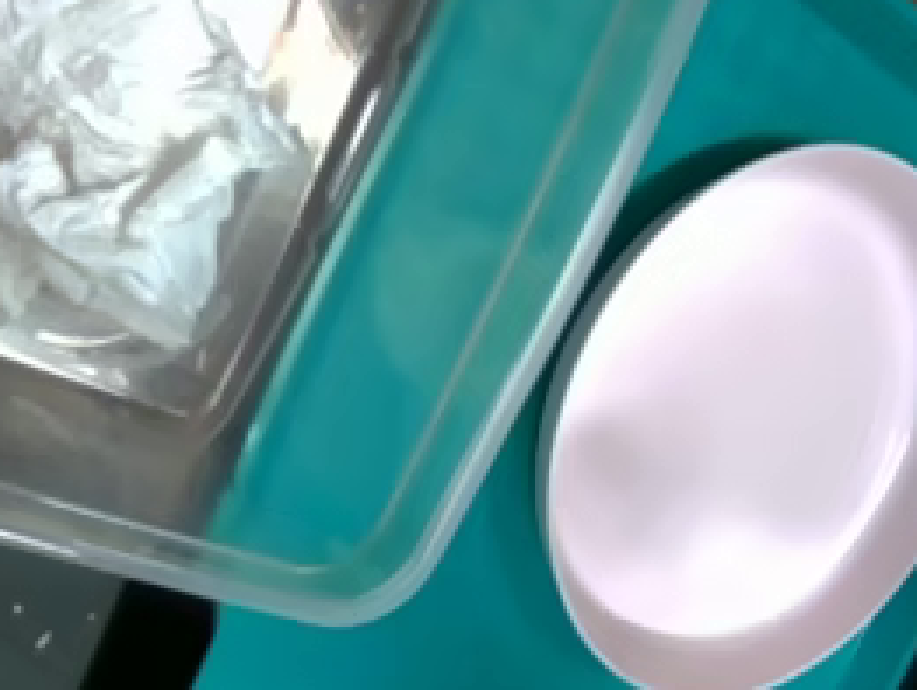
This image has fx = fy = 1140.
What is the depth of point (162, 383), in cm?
28.8
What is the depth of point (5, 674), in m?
0.300
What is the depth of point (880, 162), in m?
0.360
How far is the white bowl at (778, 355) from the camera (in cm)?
36.6
